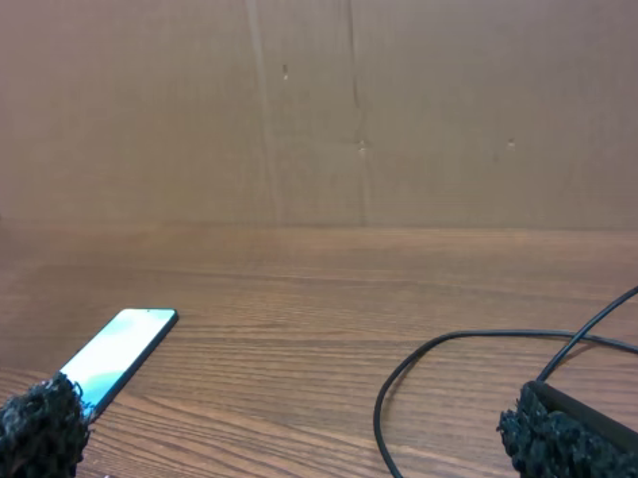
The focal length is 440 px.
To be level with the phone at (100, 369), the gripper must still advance 0.250m.
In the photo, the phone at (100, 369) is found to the left of the gripper.
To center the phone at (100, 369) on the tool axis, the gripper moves 0.195m to the left and 0.209m down.
